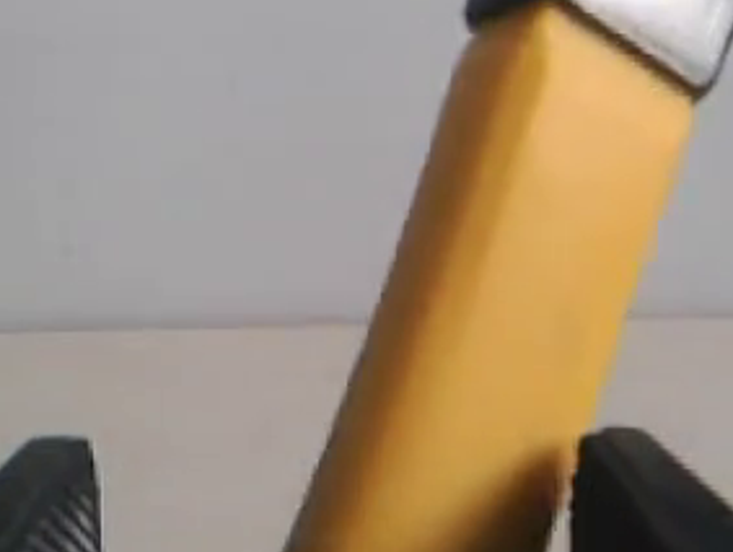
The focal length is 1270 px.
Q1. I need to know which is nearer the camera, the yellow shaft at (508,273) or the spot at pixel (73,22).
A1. the yellow shaft at (508,273)

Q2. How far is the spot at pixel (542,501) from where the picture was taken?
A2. 11.6 cm

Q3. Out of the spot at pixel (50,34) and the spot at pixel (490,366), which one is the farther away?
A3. the spot at pixel (50,34)

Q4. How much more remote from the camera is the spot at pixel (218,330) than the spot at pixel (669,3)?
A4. 50.9 cm

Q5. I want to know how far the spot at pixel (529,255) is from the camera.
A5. 11.6 cm

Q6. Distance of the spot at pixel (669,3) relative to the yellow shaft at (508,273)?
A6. 3.1 cm

